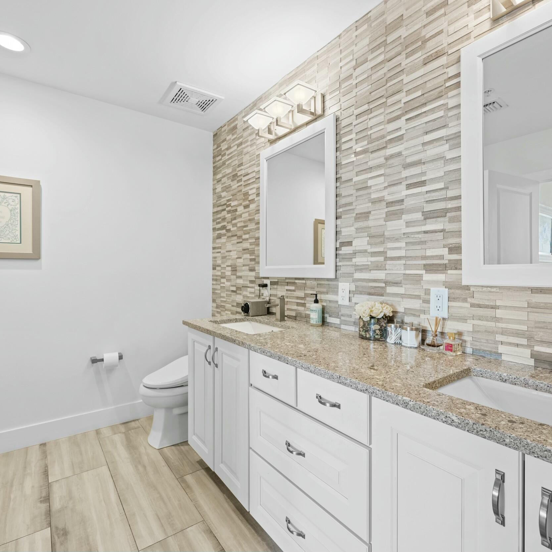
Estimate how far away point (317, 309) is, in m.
1.795
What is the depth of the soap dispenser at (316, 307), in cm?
182.7
